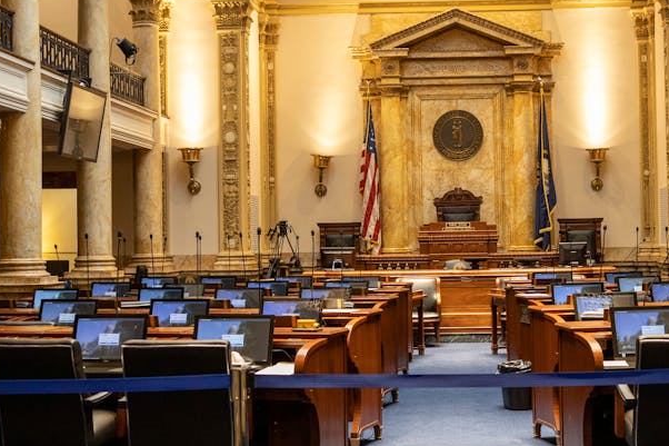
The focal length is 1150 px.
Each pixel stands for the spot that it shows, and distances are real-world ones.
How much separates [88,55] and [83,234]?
9.21 feet

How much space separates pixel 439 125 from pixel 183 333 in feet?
53.8

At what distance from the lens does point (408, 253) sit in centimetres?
2330

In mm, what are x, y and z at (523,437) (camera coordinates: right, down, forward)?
(1442, 1627, 8808)

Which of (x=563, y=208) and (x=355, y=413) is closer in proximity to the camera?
(x=355, y=413)

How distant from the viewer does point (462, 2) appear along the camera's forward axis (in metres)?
24.4

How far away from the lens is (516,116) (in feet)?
78.7

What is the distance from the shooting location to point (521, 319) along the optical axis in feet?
37.6

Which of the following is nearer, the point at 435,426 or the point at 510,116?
the point at 435,426

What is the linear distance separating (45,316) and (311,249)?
1445cm

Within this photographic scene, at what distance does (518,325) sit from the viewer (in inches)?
470

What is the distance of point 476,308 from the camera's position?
16.9 meters

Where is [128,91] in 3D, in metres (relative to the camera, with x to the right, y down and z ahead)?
(-3.65, -2.34, 20.74)

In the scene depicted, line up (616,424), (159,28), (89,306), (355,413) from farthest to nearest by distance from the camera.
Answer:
1. (159,28)
2. (89,306)
3. (355,413)
4. (616,424)

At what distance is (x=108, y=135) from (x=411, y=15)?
8366mm

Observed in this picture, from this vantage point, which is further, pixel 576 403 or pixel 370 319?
pixel 370 319

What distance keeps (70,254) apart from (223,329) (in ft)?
56.6

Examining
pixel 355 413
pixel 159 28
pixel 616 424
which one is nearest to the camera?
pixel 616 424

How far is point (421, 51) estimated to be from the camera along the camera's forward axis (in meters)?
24.1

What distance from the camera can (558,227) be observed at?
78.0 feet

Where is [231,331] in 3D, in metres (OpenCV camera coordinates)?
(-0.62, 0.66, 7.18)

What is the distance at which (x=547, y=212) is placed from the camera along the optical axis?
23.3 meters

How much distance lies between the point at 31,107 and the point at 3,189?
1161 millimetres
